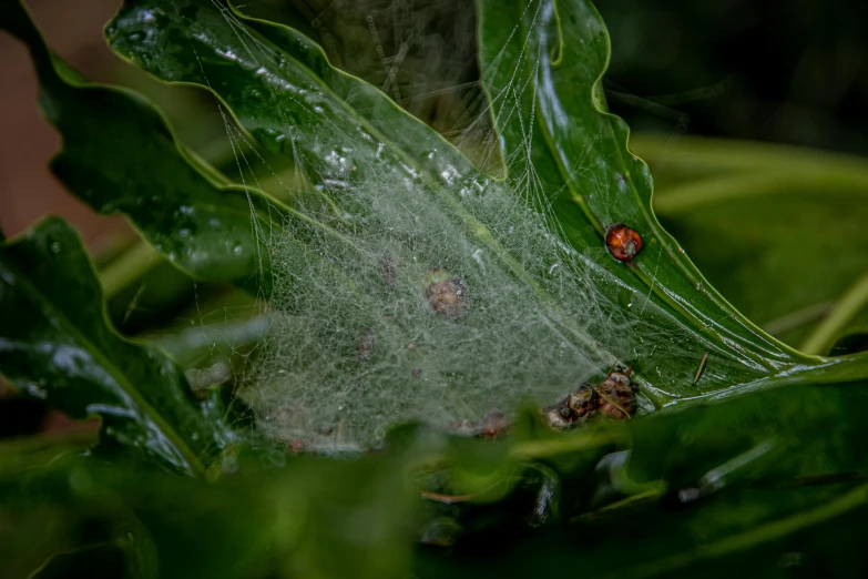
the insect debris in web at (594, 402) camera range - 15.6 centimetres
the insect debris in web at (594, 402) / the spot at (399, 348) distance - 4.4 centimetres
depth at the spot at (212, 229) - 16.4 centimetres
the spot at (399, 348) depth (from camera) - 16.5 centimetres
